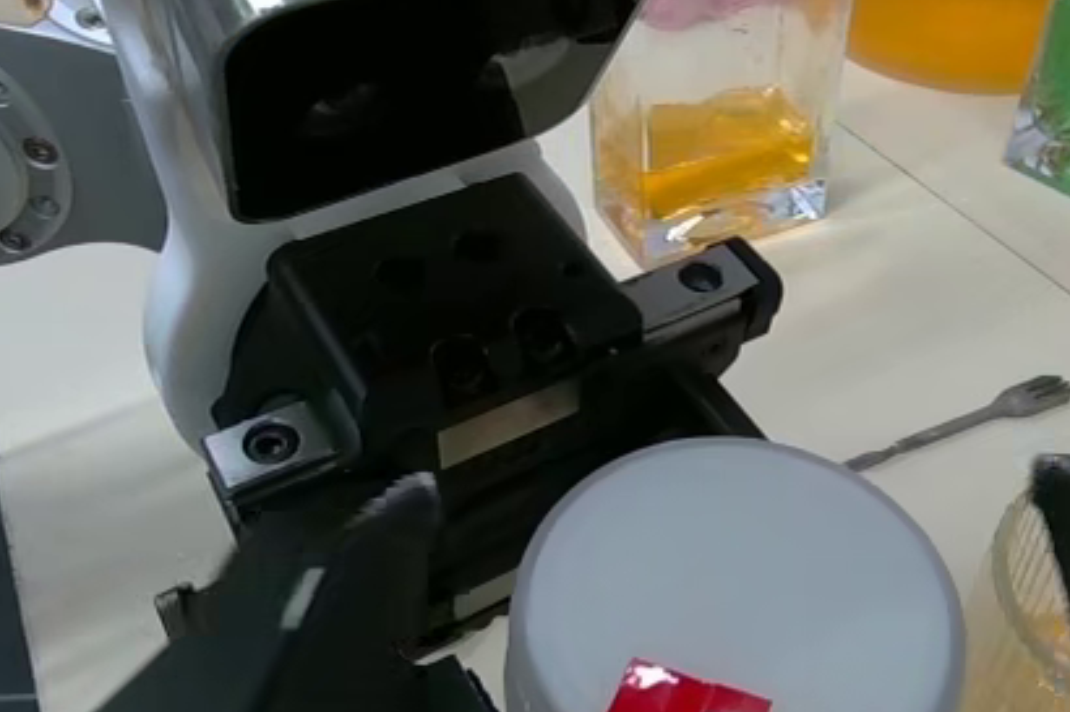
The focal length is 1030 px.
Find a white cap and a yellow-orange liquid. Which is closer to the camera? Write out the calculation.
White cap: pixel (726, 559), depth ≈ 9.7 cm
Yellow-orange liquid: pixel (692, 165), depth ≈ 40.9 cm
Comparison: 9.7 < 40.9
Closer: white cap
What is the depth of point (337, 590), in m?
0.076
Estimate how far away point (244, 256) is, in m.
0.130
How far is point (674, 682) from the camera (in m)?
0.087
